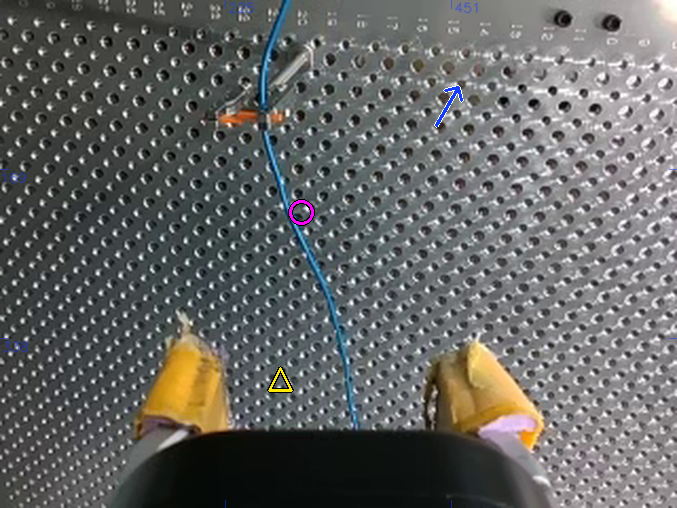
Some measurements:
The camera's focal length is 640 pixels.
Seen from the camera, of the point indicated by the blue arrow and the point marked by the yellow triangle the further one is the point marked by the yellow triangle.
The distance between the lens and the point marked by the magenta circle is 49.5 cm.
